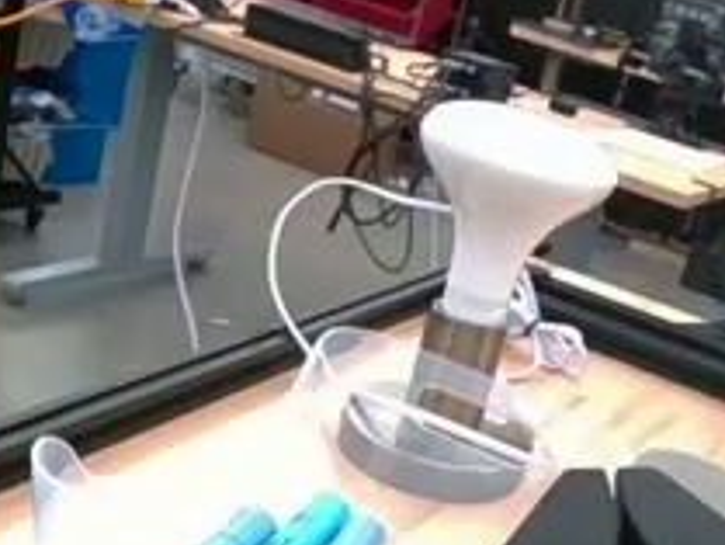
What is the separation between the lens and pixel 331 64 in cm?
242.1

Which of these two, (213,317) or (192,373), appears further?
(213,317)

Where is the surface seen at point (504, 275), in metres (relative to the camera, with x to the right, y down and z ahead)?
(0.069, 0.002, 0.536)

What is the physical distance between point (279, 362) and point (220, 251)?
2.93 meters

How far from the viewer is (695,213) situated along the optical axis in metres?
2.44

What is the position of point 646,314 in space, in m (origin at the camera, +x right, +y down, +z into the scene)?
(0.219, 0.032, 0.846)

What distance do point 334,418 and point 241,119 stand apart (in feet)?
13.74

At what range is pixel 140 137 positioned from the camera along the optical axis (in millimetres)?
3101

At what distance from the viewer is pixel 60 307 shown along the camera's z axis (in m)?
2.95

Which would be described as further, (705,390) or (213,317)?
(213,317)

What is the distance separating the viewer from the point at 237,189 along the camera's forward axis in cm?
417.0

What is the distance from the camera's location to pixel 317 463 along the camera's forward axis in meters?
0.54

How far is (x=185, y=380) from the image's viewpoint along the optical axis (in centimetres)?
56.4

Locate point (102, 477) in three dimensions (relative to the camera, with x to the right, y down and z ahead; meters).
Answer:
(-0.108, 0.087, 0.486)

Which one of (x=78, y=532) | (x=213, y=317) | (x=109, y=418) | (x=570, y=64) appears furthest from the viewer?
(x=570, y=64)

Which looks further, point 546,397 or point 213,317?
point 213,317

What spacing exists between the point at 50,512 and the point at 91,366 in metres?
2.39

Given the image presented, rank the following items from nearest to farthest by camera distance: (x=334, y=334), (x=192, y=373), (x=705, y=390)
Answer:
(x=192, y=373)
(x=334, y=334)
(x=705, y=390)

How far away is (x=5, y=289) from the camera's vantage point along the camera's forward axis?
2.92m

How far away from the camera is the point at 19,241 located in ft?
10.96

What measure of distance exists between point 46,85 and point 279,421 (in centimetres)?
310.7

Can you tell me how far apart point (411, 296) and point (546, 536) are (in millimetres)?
671

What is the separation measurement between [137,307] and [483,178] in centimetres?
263.9
